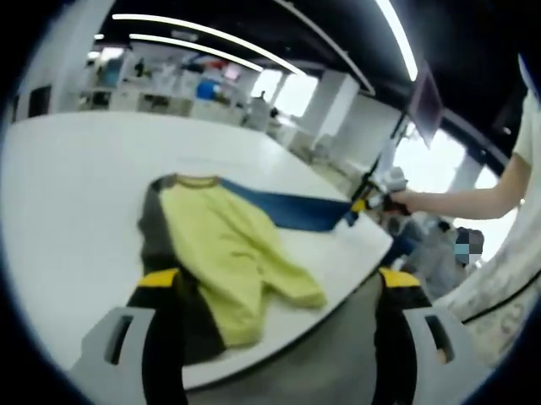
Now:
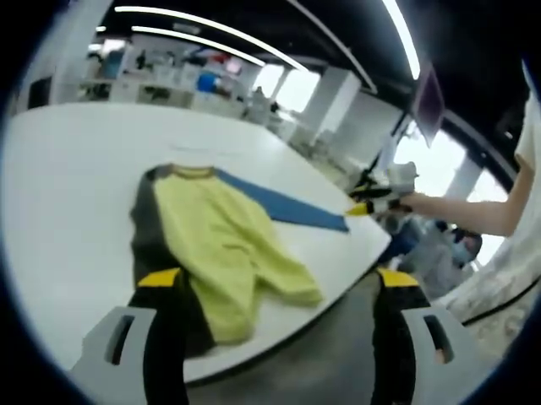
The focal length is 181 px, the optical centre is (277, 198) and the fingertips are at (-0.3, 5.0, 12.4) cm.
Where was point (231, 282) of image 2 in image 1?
[239, 288]
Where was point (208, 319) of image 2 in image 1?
[218, 324]
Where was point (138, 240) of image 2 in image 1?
[146, 250]
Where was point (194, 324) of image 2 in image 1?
[205, 329]
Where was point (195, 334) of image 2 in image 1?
[206, 339]
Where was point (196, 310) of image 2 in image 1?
[205, 315]
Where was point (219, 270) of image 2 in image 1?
[227, 277]
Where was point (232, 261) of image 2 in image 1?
[239, 268]
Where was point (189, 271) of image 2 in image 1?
[198, 278]
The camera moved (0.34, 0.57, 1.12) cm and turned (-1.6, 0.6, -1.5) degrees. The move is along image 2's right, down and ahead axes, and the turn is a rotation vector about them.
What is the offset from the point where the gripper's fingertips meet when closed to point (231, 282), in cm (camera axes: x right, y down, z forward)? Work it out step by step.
Match in image 1: (239, 288)
Lens distortion: small
Without the rotation = (239, 288) rotated by (1.6, -0.6, 1.5) degrees = (235, 281)
Disparity in x = 235 - 231 = 4 px, too small to triangulate
Estimated depth ~ 21.5 cm
Right of the camera ~ -6.1 cm
Down from the camera ~ 11.2 cm
From the fingertips = (right, down, depth) - fingertips = (-6.1, 11.2, 21.5) - (-0.3, 5.0, 12.4) = (-5.8, 6.2, 9.1) cm
Between the fingers? no
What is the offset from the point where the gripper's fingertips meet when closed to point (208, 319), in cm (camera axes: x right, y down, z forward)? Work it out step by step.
Match in image 1: (218, 324)
Lens distortion: too large to triangulate
Estimated depth ~ 17.7 cm
Right of the camera ~ -8.7 cm
Down from the camera ~ 15.3 cm
From the fingertips = (right, down, depth) - fingertips = (-8.7, 15.3, 17.7) - (-0.3, 5.0, 12.4) = (-8.4, 10.3, 5.3) cm
Between the fingers? no
